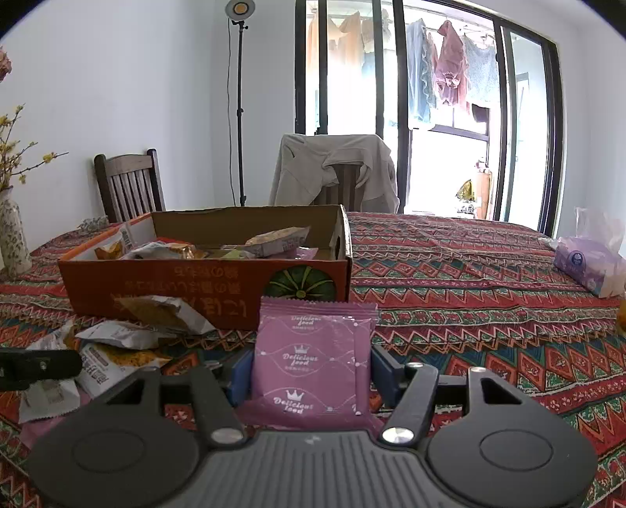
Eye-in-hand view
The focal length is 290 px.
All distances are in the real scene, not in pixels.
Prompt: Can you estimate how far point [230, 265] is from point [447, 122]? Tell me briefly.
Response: Around 385.4 cm, point to point.

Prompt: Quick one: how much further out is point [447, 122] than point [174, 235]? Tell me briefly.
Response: Approximately 254.3 cm.

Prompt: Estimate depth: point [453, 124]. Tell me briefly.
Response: Approximately 300.6 cm.

